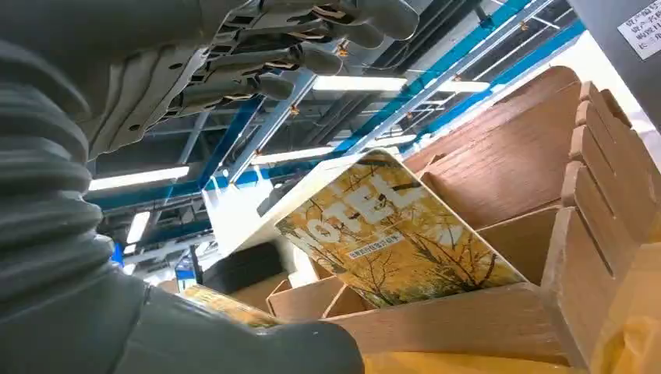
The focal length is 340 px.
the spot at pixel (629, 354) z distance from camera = 7.3 centimeters
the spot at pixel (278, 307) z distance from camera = 23.7 centimeters
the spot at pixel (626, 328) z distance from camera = 7.9 centimeters
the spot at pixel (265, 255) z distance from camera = 114.2 centimeters
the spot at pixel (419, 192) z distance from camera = 7.7 centimeters
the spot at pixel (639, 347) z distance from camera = 7.5 centimeters
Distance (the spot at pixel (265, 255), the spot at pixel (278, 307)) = 93.8 centimeters
